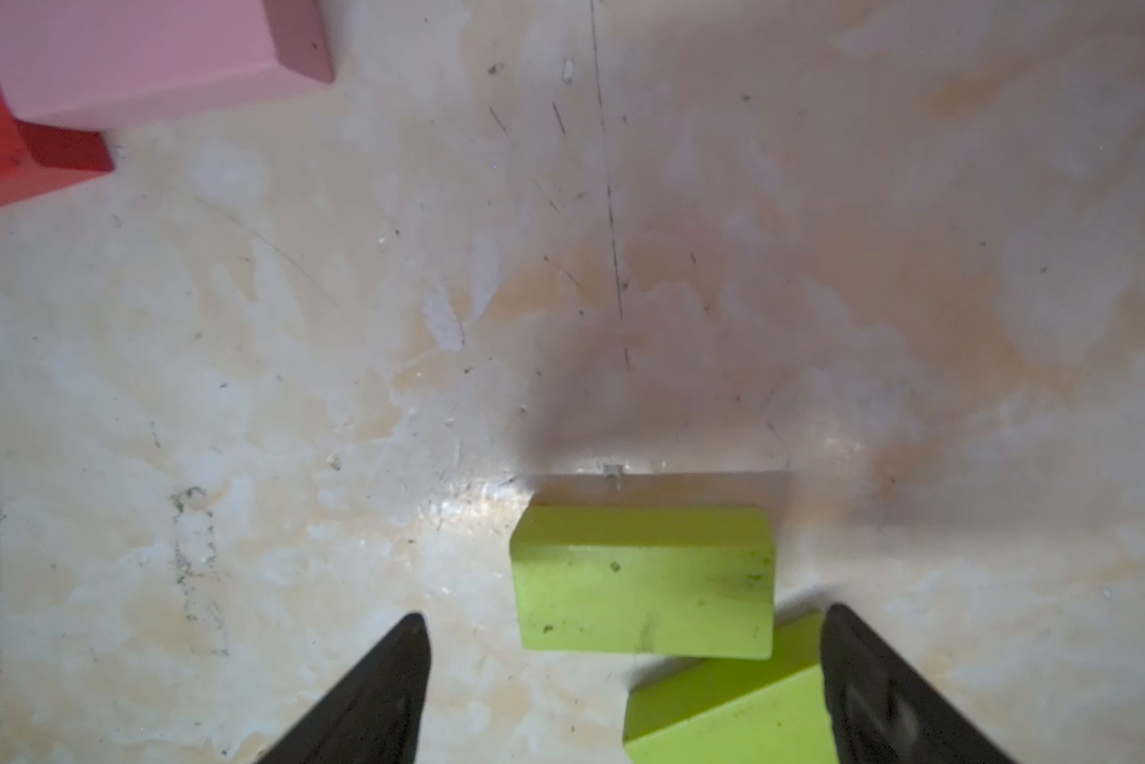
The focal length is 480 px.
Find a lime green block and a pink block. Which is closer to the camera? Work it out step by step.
Lime green block: at (631, 581), depth ≈ 11.2 cm
Pink block: at (117, 41), depth ≈ 9.2 cm
Comparison: 9.2 < 11.2
Answer: pink block
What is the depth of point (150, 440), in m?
0.13
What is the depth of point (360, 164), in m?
0.11
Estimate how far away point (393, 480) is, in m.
0.13
